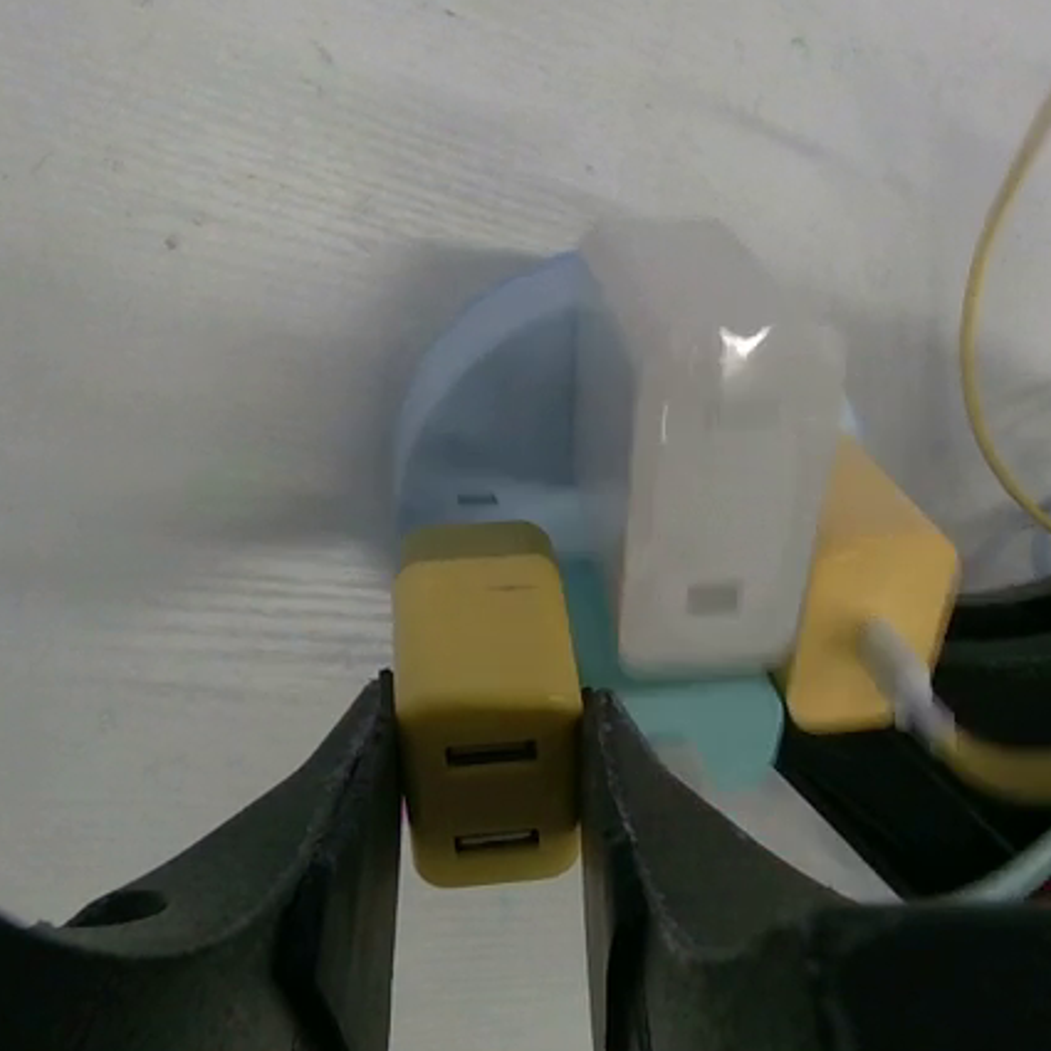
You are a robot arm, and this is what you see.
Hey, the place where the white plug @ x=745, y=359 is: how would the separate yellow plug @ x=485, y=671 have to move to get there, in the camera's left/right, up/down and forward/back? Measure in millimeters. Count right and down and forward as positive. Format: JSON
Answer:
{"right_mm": 37, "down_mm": -44, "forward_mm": 10}
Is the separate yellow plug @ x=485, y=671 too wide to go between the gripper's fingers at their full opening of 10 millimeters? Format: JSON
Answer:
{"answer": true}
